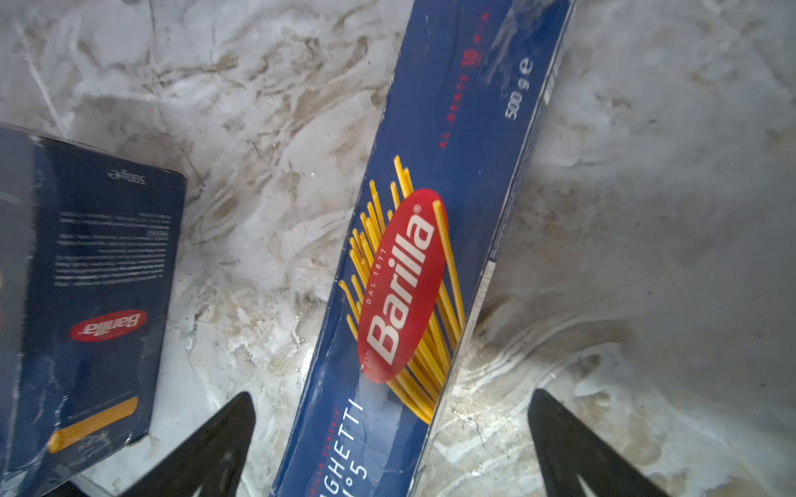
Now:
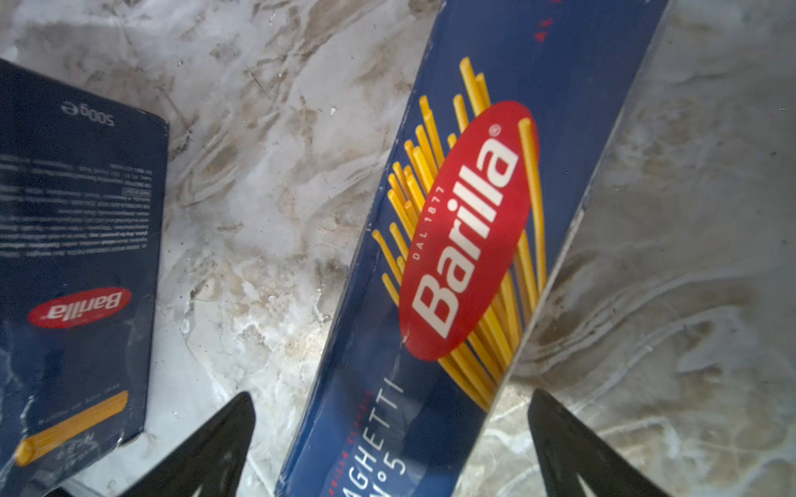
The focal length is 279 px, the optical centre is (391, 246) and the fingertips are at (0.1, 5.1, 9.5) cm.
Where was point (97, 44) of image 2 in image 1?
[136, 113]
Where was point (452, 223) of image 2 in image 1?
[392, 276]
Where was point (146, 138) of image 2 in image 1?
[168, 191]
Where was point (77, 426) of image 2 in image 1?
[96, 424]
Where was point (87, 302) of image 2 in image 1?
[113, 322]
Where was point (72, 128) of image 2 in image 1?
[114, 189]
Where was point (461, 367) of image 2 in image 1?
[405, 388]
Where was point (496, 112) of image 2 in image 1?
[417, 196]
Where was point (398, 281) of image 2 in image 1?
[357, 320]
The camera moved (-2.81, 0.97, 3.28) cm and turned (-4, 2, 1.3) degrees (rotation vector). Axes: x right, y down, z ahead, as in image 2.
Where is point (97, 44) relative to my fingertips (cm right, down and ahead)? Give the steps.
Match in image 1: (136, 113)
Lens distortion: small
With the camera's turn undone = (136, 113) rotated by (4, -2, -1.3) degrees = (104, 90)
Disparity in y = 90 - 44 = 46 px
Pixels from centre = 90 - 246 = -156 px
Depth = (focal length * move down - pixels from centre * move ahead) / disparity = (279 * 0.97 - (-156) * 3.28) / 46 = (270.63 - (-511.68)) / 46 = 782.31 / 46 = 17.0 cm
Right of the camera ≈ -18.0 cm
Down from the camera ≈ -11.6 cm
Offset = (right, down, depth) - fingertips = (-18.0, -11.6, 17.0) - (0.1, 5.1, 9.5) = (-18.1, -16.7, 7.5) cm
Would the fingertips close on that exact spot? no
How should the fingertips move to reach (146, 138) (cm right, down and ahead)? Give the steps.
Match in image 1: (168, 191)
Lens distortion: small, but non-square pixels can throw off triangulation
Depth by eye ≈ 15.4 cm
Right of the camera ≈ -13.6 cm
Down from the camera ≈ -5.6 cm
Offset = (right, down, depth) - fingertips = (-13.6, -5.6, 15.4) - (0.1, 5.1, 9.5) = (-13.7, -10.7, 5.9) cm
Would the fingertips close on that exact spot? no
